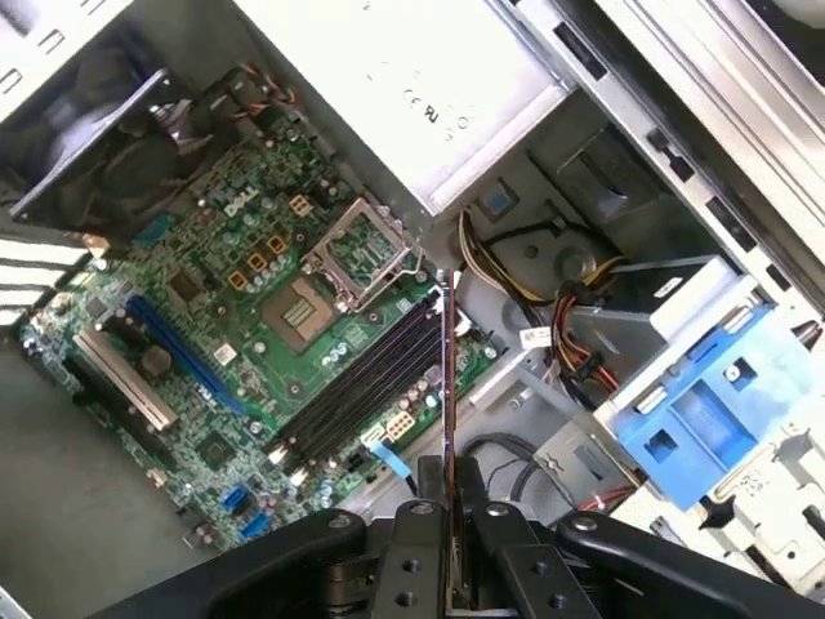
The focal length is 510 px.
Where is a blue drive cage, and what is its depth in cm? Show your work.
Position in the image: (703, 412)
Opposite edges: (644, 470), (793, 337)
Apparent span = sqrt((793 - 644)^2 + (470 - 337)^2) = 200 px
True span ≈ 8.1 cm
Depth = focal length * true span / apparent span = 510 * 8.1 / 200 = 20.7 cm
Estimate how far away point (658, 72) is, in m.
0.194
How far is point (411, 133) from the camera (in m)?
0.210
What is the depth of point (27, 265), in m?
0.307
